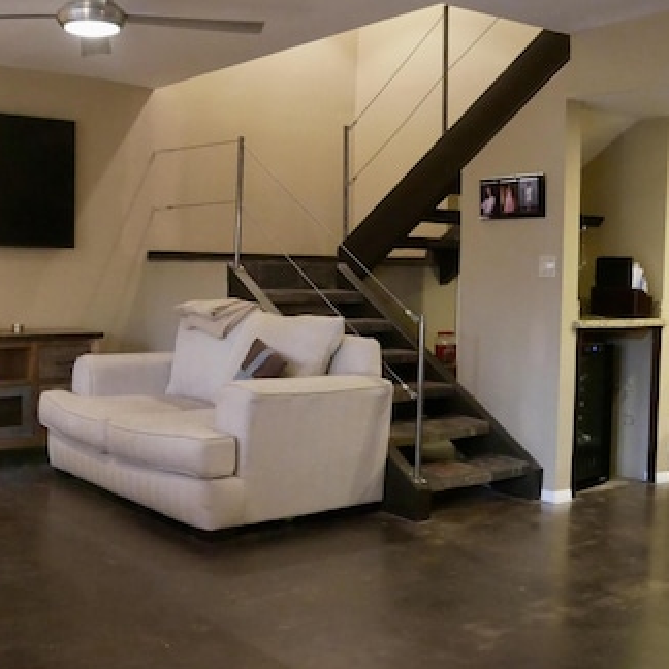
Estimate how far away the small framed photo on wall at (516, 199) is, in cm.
496.1
